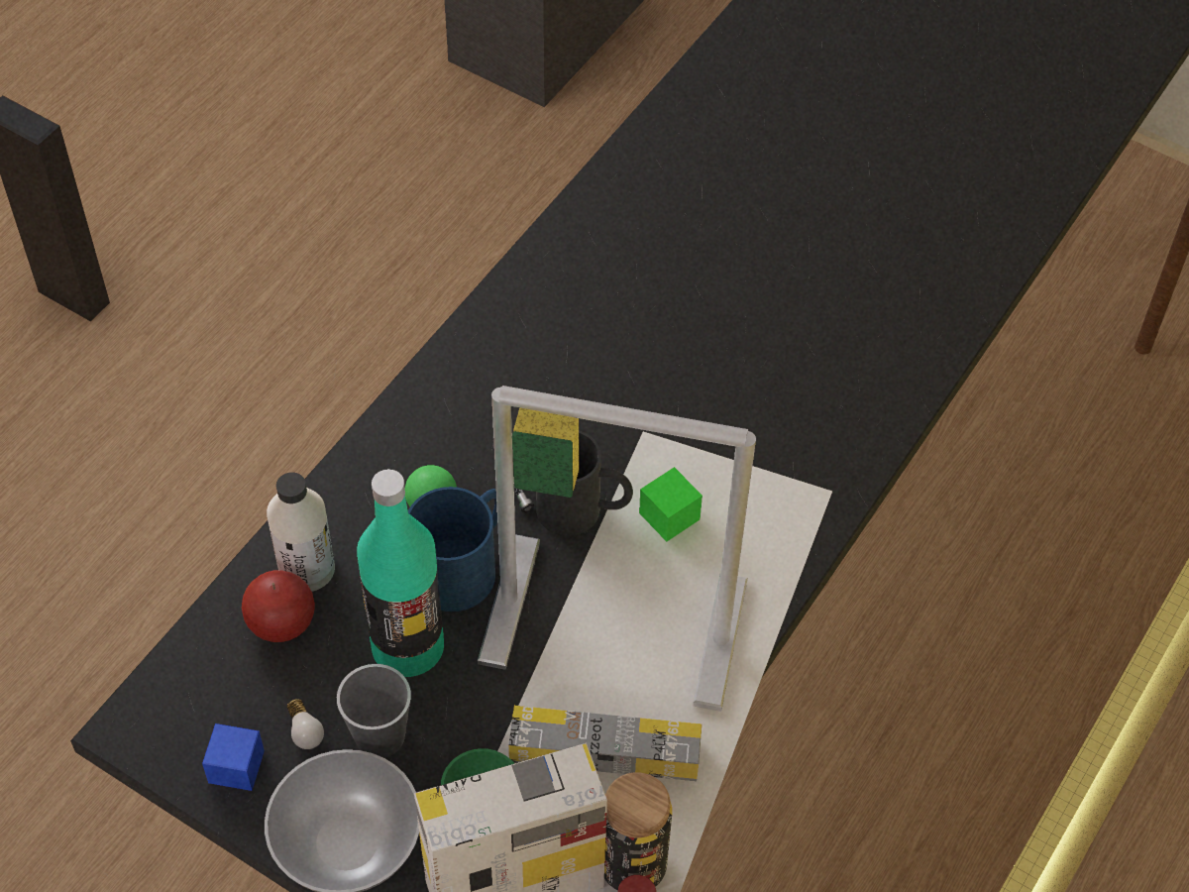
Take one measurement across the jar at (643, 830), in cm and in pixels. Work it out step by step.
Real size ≈ 5.9 cm
Edge pixels: (607, 830), (670, 831)
Size in pixels = √((670 − 607)² + (831 − 830)²) = 63 px
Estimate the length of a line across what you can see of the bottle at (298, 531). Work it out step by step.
Real size ≈ 5.8 cm
Edge pixels: (272, 537), (328, 526)
Size in pixels = √((328 − 272)² + (537 − 526)²) = 57 px
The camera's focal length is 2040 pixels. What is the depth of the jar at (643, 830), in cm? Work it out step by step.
Depth = focal length × real size / size in pixels = 2040 × 5.9 / 63 = 191.0 cm
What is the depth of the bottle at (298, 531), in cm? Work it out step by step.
Depth = focal length × real size / size in pixels = 2040 × 5.8 / 57 = 207.6 cm
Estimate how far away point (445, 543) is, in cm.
221.0
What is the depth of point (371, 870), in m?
1.99
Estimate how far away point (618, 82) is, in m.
3.72
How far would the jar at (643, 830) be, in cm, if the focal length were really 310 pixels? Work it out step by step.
Depth = focal length × real size / size in pixels = 310 × 5.9 / 63 = 29.0 cm
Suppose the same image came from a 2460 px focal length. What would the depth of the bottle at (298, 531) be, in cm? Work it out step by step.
Depth = focal length × real size / size in pixels = 2460 × 5.8 / 57 = 250.3 cm
